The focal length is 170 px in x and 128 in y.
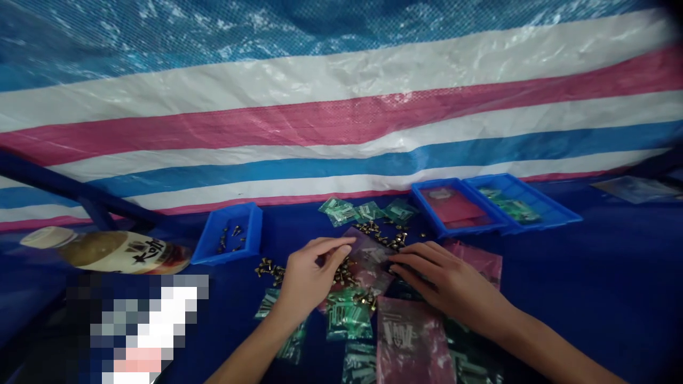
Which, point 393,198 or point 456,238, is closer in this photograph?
point 456,238

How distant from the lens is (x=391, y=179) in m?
0.358

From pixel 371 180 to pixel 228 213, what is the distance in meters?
0.343

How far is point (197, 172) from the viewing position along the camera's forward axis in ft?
1.217

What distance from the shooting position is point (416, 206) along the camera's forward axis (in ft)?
1.192

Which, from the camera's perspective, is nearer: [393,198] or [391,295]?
[391,295]

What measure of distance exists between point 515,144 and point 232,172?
1.839 ft

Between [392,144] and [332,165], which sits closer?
[392,144]

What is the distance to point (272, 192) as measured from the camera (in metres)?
0.421

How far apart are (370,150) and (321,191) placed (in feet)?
0.606

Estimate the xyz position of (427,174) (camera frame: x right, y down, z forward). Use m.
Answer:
(0.190, -0.055, 0.364)

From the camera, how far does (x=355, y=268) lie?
0.907ft

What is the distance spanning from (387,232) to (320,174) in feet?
0.691

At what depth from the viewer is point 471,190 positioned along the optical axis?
320 mm

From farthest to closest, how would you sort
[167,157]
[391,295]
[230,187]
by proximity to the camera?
[230,187] → [167,157] → [391,295]

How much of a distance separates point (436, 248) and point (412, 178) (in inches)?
7.98

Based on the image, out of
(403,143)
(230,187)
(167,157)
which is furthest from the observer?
(230,187)

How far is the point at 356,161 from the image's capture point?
0.329 metres

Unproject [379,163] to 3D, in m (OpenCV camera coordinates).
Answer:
(0.077, -0.077, 0.331)

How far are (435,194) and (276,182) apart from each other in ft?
1.175

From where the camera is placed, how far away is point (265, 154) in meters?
0.310

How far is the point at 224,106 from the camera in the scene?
215 millimetres

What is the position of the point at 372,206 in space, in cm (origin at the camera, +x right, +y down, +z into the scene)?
(7.0, 4.0, 37.4)
